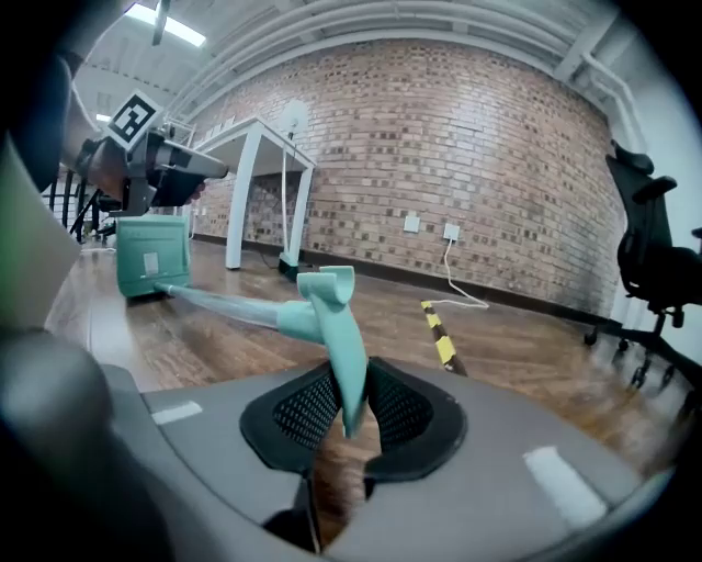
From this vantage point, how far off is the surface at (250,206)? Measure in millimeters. Approximately 1321 mm.
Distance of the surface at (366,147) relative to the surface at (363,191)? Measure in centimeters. My estimate is 33.3 cm.
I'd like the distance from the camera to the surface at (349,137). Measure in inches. The surface at (349,137) sits about 39.5 in away.
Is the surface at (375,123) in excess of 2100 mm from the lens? No
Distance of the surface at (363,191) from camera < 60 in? Yes
